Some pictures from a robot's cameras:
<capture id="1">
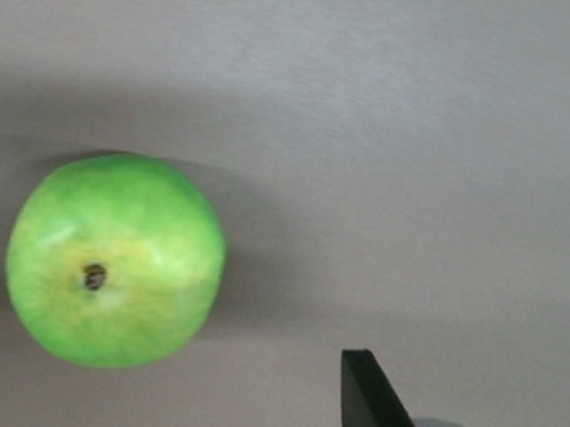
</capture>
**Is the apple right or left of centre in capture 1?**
left

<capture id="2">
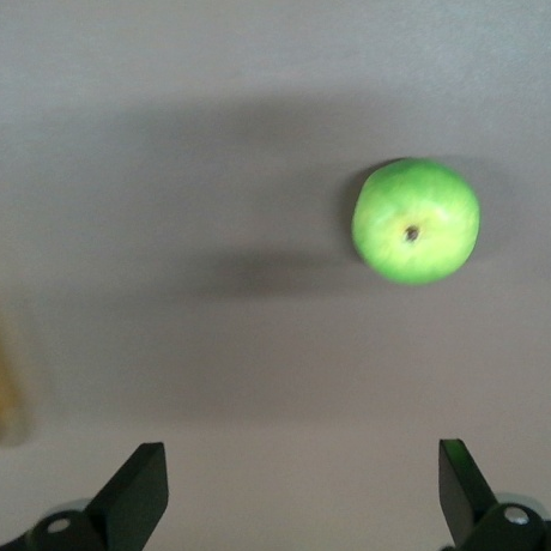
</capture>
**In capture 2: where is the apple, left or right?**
right

